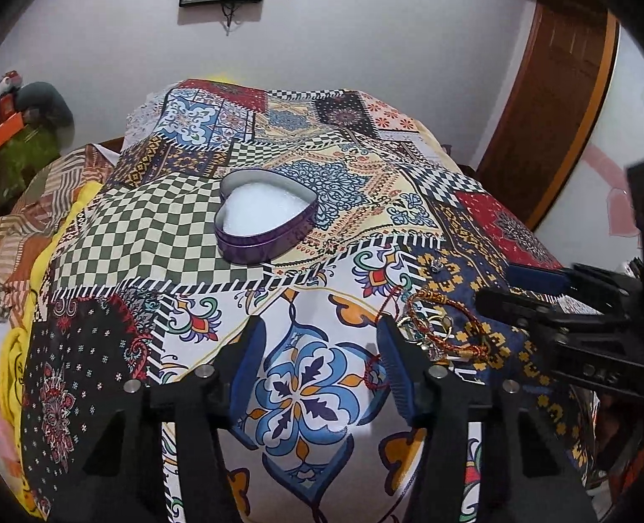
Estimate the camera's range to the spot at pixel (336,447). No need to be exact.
10cm
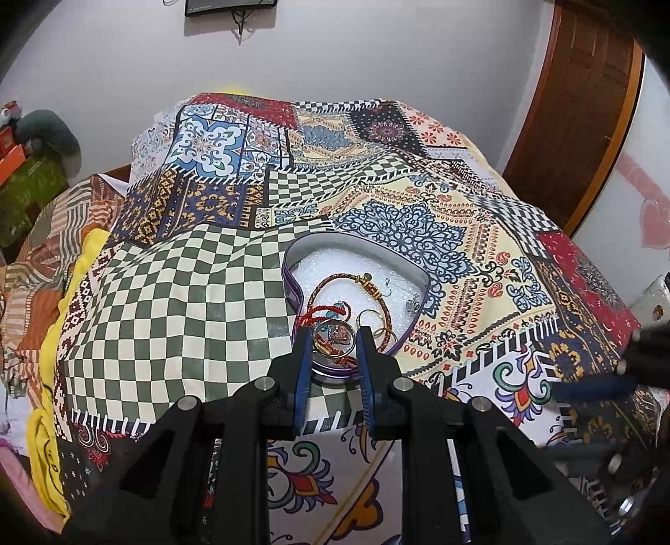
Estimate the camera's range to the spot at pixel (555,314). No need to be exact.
16cm
